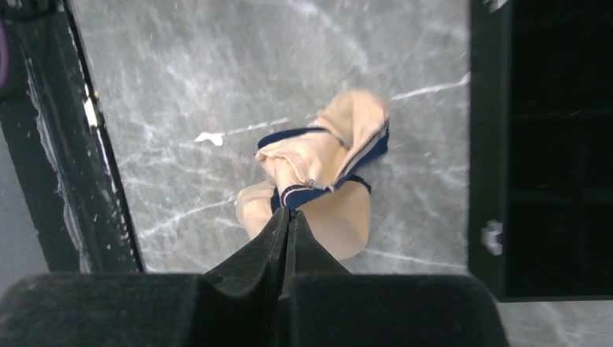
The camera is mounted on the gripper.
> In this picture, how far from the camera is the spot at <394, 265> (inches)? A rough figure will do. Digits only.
16
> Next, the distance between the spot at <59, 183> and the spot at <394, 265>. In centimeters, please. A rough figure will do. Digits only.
42
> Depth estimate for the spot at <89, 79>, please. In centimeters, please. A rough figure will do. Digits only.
40
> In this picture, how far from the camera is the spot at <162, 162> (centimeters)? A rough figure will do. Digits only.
40
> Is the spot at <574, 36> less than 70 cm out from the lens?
Yes
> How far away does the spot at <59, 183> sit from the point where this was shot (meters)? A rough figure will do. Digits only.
0.41
